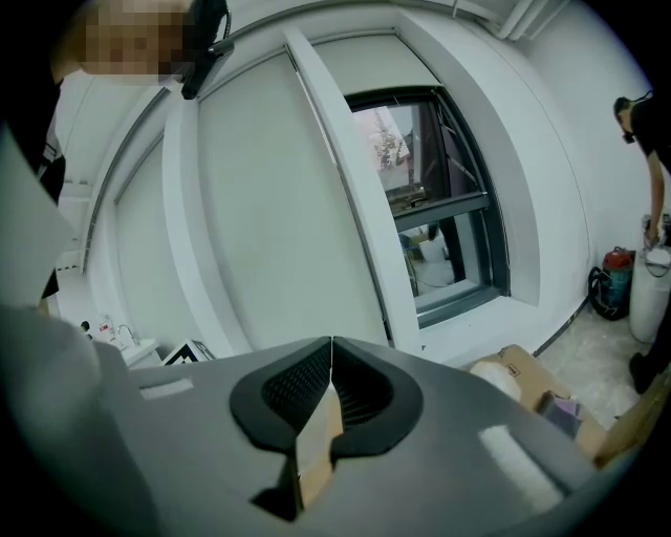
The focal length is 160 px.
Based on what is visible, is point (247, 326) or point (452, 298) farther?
point (452, 298)

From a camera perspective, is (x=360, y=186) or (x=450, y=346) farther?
(x=450, y=346)

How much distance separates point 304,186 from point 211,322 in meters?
0.861

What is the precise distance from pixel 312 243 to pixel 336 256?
0.400ft

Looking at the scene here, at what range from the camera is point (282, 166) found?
2.277 ft

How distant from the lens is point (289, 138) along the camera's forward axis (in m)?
0.673

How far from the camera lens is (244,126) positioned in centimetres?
68.1

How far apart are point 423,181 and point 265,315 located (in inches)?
68.03

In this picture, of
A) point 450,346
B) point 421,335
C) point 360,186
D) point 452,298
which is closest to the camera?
point 360,186

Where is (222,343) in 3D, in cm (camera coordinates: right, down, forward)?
(-61.3, 44.2, 71.6)

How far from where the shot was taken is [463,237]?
3.447 ft

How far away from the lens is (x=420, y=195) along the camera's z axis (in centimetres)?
138.5

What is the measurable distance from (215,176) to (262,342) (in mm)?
1014

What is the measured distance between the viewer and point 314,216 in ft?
2.331

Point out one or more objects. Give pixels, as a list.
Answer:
- dark-framed window (436,210)

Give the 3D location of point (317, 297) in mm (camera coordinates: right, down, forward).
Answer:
(-81, 163, 753)

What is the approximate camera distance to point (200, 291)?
677 millimetres

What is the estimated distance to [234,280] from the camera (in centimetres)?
78.7
